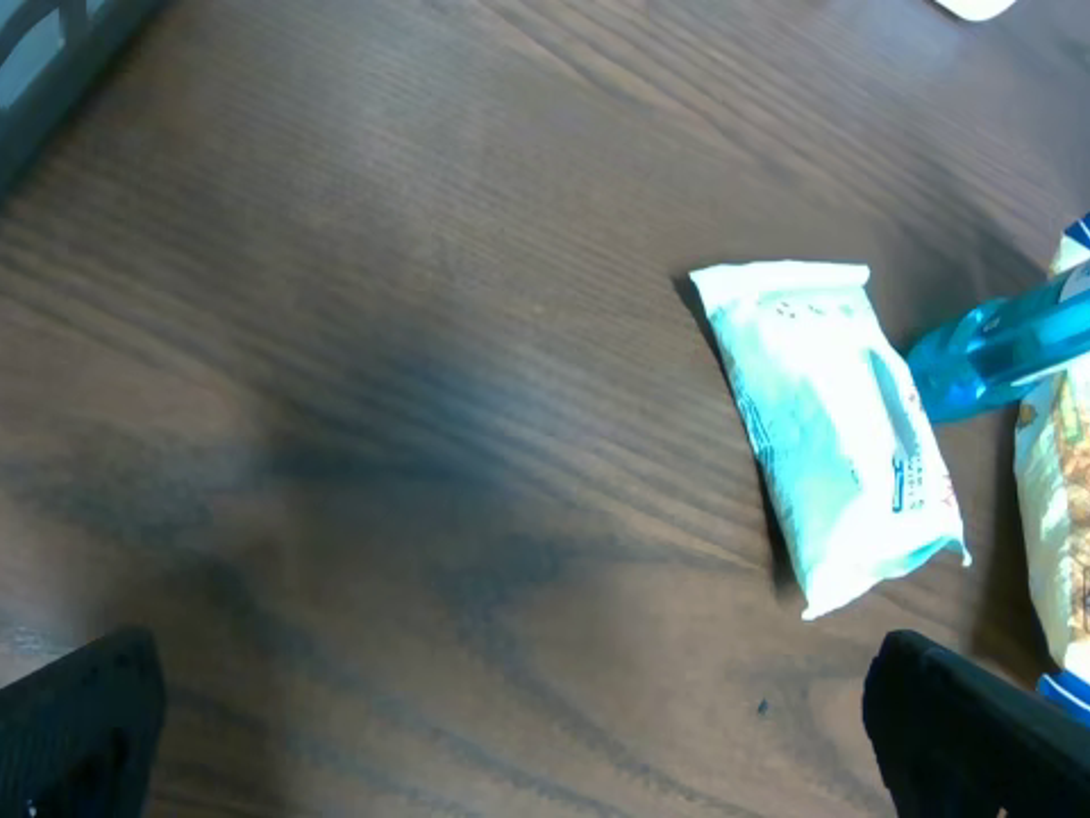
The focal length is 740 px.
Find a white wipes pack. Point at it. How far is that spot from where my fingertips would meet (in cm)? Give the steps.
Where the fingertips would meet: pixel (500, 671), depth ≈ 9.5 cm
White wipes pack: pixel (829, 405), depth ≈ 23.8 cm
Ahead = object depth - fingertip depth = 23.8 - 9.5 = 14.3 cm
Right of the fingertips ≈ 10.5 cm
Down from the fingertips ≈ -3.5 cm
Straight-line distance = sqrt(ahead^2 + right^2 + down^2) = sqrt(14.3^2 + 10.5^2 + (-3.5)^2) = 18.1 cm
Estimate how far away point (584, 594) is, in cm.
21.9
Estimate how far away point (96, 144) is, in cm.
20.7
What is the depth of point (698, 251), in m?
0.28
